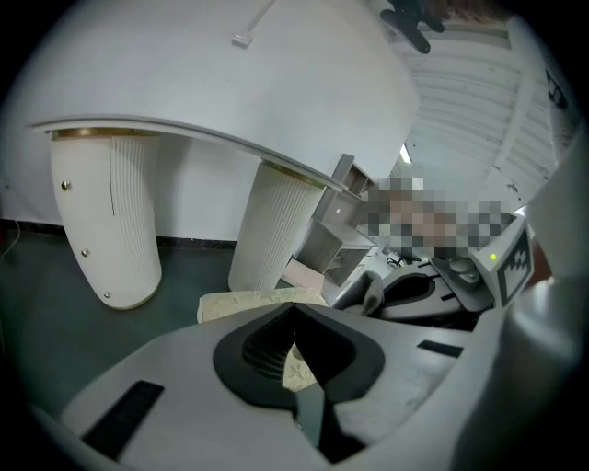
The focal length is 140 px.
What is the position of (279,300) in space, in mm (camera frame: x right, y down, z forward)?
(-37, 173, 350)

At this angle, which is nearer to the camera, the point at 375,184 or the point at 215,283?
the point at 215,283

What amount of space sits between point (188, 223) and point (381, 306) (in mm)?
1044

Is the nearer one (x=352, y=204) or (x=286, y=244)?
(x=286, y=244)

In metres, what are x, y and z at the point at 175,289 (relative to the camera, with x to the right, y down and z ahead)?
(-0.658, 0.299, 0.611)

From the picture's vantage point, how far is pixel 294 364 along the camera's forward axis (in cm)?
23.1

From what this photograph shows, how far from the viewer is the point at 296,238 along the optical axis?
0.622 m

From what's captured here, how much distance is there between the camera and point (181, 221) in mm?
762

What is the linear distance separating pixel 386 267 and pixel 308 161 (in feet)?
10.950

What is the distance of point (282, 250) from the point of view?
0.608 m

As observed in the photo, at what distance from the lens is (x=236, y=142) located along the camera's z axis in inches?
10.72

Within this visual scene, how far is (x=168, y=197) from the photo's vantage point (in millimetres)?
643

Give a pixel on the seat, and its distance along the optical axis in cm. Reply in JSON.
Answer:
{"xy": [248, 301], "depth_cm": 31.3}

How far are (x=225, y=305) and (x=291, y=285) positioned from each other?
2.564 feet

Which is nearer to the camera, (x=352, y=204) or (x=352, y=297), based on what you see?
(x=352, y=297)

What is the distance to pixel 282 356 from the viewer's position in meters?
0.084

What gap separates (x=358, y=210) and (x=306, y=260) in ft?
2.814

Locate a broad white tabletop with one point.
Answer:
(230, 83)

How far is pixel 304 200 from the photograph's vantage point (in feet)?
1.627
